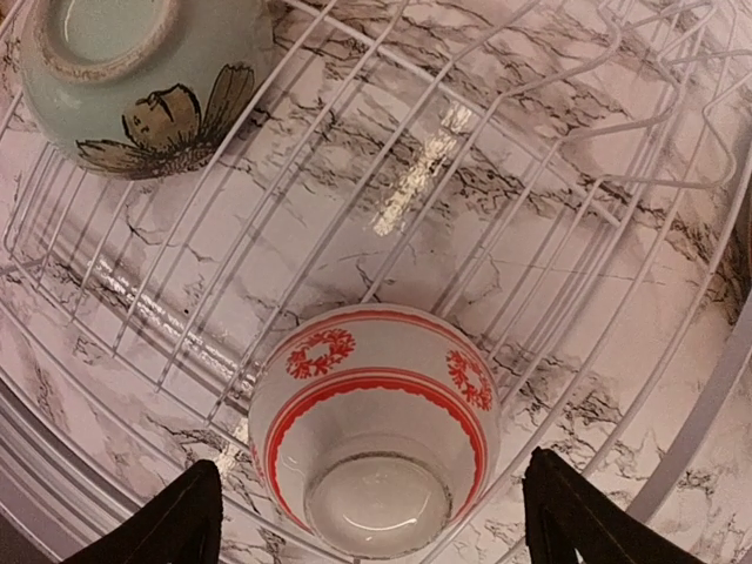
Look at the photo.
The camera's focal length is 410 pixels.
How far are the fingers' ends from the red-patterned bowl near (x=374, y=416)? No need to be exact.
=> About 0.03 meters straight-line.
